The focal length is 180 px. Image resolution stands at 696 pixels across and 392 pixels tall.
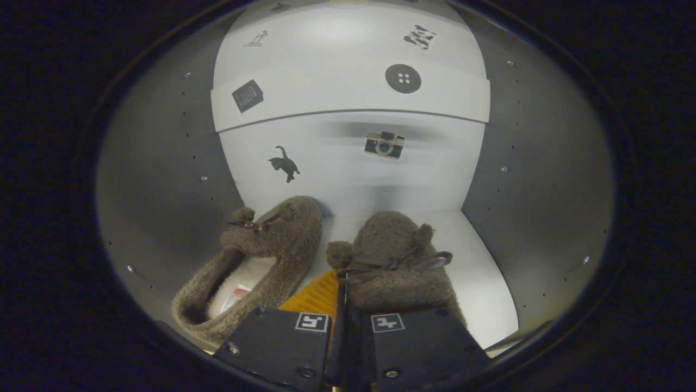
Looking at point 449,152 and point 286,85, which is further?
point 449,152

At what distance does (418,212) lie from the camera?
10.15 inches

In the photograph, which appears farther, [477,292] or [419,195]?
[419,195]

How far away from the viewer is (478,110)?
0.149m

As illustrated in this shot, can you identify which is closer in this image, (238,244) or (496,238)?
(238,244)

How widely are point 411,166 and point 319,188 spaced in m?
0.122

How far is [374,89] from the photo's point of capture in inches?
5.85

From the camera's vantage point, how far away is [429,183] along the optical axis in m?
0.224

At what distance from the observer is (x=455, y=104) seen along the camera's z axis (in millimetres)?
150

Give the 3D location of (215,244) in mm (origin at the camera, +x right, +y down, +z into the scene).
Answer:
(-171, 59, 166)

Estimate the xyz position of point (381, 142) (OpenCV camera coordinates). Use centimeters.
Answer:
(3.3, -7.9, 19.0)

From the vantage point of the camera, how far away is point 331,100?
157 mm

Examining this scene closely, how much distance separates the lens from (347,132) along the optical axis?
0.182 m

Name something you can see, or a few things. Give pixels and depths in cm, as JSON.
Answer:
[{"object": "shoe cabinet", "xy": [380, 180], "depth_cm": 22.2}]

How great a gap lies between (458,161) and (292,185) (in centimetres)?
22.4

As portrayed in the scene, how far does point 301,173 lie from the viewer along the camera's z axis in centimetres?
21.5

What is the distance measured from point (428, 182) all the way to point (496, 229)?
0.388ft
